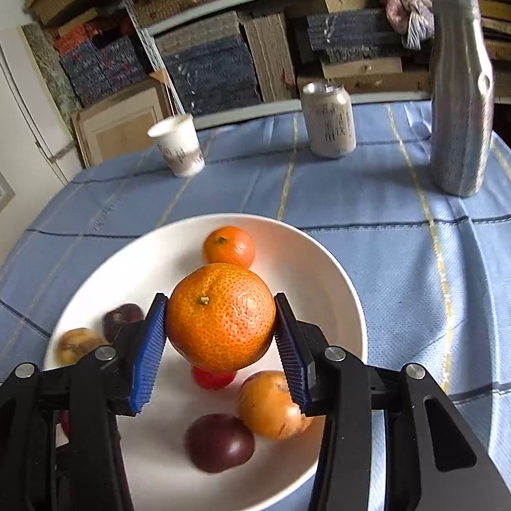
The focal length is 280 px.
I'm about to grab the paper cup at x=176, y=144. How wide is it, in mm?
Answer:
59 millimeters
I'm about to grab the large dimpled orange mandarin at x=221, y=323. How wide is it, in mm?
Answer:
45 millimeters
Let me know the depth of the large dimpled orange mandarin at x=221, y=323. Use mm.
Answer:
99 millimeters
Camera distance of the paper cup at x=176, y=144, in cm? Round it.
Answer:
40 centimeters
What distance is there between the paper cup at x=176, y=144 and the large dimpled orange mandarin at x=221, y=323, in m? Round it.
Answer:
0.34 meters
